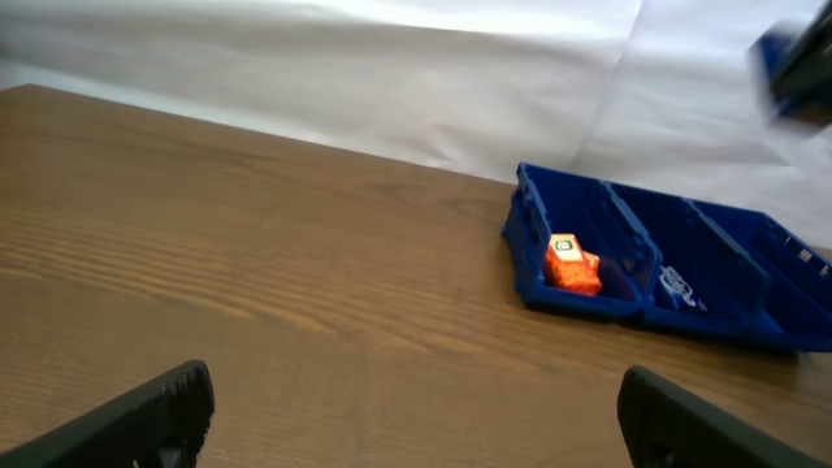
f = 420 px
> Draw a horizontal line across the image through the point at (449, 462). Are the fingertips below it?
no
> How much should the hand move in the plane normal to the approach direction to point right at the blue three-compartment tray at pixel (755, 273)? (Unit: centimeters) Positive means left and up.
(-28.8, -11.8)
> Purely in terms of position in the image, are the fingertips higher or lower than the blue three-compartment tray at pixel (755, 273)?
lower
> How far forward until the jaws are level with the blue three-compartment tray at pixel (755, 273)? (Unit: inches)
10.2
